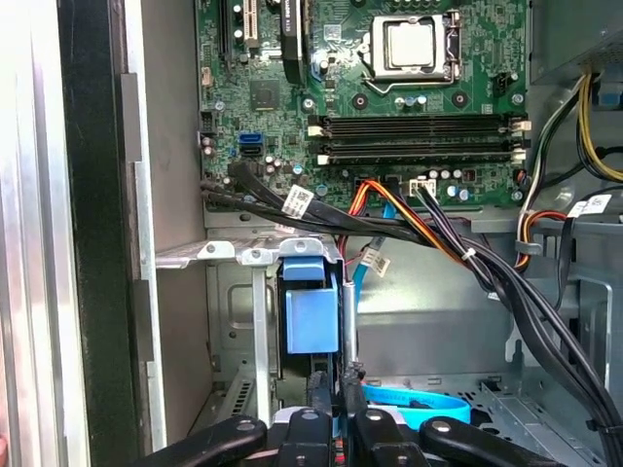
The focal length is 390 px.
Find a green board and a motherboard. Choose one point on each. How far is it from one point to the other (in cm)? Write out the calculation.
Green board: at (492, 23), depth ≈ 28.3 cm
Motherboard: at (334, 94), depth ≈ 28.7 cm
Difference in the image plane ≈ 12.9 cm
Depth difference = 28.7 − 28.3 = 0.4 cm
Total distance = √(difference in the image plane² + depth difference²) = √(12.9² + 0.4²) = 12.9 cm
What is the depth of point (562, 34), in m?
0.258
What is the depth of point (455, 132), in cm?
28.3
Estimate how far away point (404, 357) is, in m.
0.320
